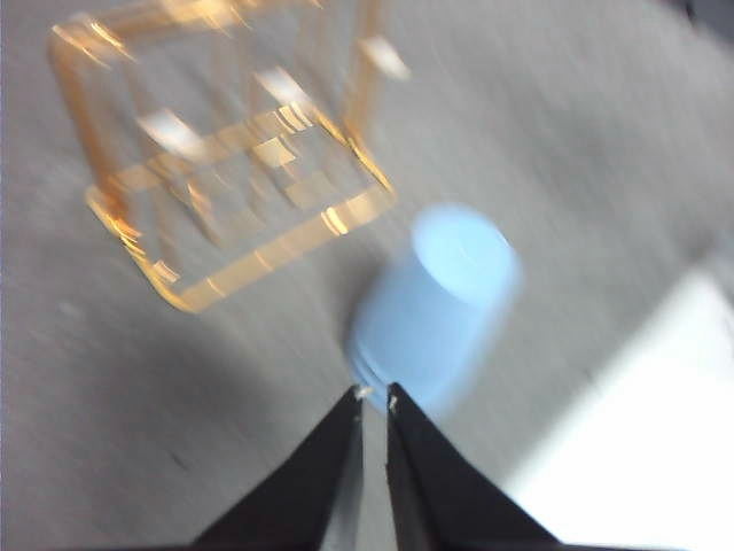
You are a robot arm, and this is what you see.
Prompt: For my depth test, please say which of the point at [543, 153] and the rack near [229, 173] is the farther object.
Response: the point at [543, 153]

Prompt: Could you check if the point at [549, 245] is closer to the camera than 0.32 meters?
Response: no

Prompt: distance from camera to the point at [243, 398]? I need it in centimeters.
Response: 36.7 centimeters

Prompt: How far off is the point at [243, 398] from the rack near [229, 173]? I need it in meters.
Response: 0.211 meters

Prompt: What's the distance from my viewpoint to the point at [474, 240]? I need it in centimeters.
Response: 30.9 centimeters

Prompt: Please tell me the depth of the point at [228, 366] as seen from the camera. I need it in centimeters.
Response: 37.7 centimeters

